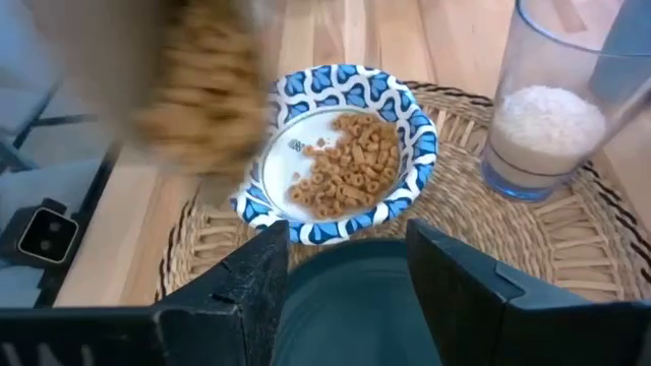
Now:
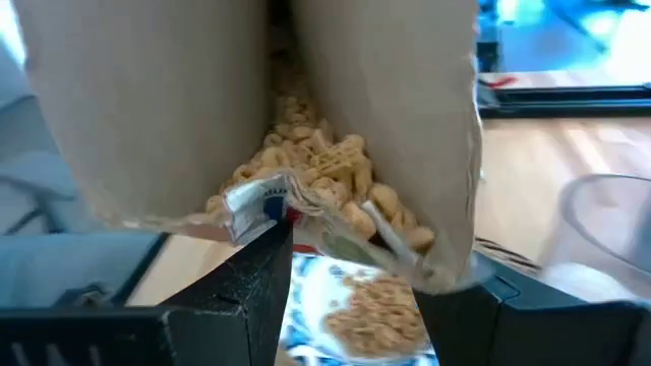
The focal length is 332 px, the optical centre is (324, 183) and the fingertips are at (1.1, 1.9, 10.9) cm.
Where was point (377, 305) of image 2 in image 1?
[339, 169]
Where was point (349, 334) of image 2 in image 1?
[313, 201]
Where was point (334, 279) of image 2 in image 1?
[294, 152]
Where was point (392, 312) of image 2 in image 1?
[353, 172]
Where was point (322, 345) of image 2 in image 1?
[285, 213]
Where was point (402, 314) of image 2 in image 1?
[364, 172]
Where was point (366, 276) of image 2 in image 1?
[327, 143]
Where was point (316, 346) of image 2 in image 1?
[278, 214]
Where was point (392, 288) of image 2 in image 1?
[352, 149]
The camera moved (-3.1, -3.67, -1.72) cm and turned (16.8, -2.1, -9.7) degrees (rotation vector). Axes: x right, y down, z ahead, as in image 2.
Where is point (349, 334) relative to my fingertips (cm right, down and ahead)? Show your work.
In image 1: (313, 201)
Lens distortion: small
With the camera's turn undone = (313, 201) rotated by (-16.8, 2.1, 9.7) degrees = (313, 301)
Shift in x = 313 − 349 = -36 px
Pixels from centre = 313 − 324 = -11 px
Depth = (focal length × move right − pixels from centre × move ahead) / shift = (332 × (-3.1) − (-11) × (-1.72)) / (-36) = (-1029.2 − 18.92) / (-36) = -1048.12 / (-36) = 29.1 cm
Right of the camera = (x − centre x) × depth / focal length = (349 − 324) × 29.1 / 332 = 2.2 cm
Down from the camera = (y − centre y) × depth / focal length = (334 − 183) × 29.1 / 332 = 13.2 cm
From the fingertips = (right, down, depth) − fingertips = (2.2, 13.2, 29.1) − (1.1, 1.9, 10.9) = (1.1, 11.3, 18.2) cm
If I closed now, would that point be between the fingertips? no
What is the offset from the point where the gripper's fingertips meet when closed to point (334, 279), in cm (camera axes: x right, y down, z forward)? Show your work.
In image 1: (294, 152)
Lens distortion: small
With the camera's turn undone = (294, 152) rotated by (-16.8, 2.1, 9.7) degrees = (303, 246)
Shift in y = 246 − 279 = -33 px
Pixels from centre = 246 − 183 = 63 px
Depth = (focal length × move down − pixels from centre × move ahead) / shift = (332 × (-3.67) − 63 × (-1.72)) / (-33) = (-1218.44 − (-108.36)) / (-33) = -1110.08 / (-33) = 33.6 cm
Right of the camera = (x − centre x) × depth / focal length = (334 − 324) × 33.6 / 332 = 1.0 cm
Down from the camera = (y − centre y) × depth / focal length = (279 − 183) × 33.6 / 332 = 9.7 cm
From the fingertips = (right, down, depth) − fingertips = (1.0, 9.7, 33.6) − (1.1, 1.9, 10.9) = (-0.1, 7.8, 22.7) cm
If I closed now, would that point be between the fingertips? no
